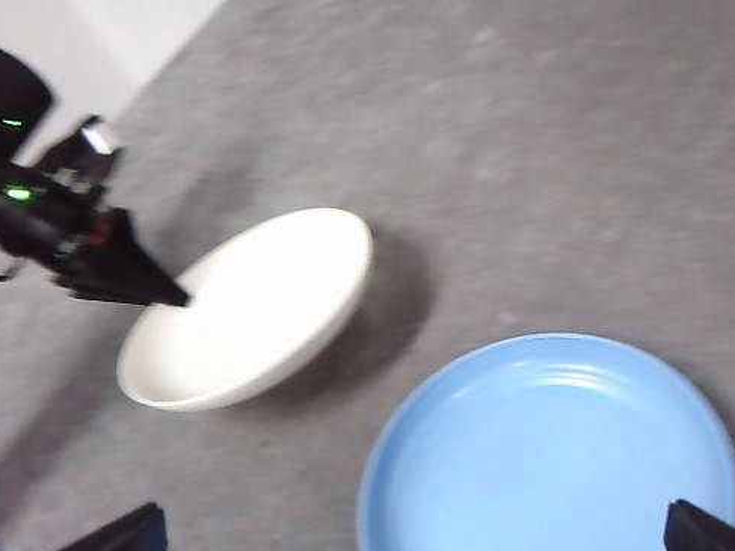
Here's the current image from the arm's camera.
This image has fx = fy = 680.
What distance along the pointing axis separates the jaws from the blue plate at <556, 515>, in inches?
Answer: 8.3 inches
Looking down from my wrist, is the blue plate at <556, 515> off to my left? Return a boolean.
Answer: False
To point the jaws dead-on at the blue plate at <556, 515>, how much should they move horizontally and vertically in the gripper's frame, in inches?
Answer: Right by 3.0 inches; down by 5.5 inches
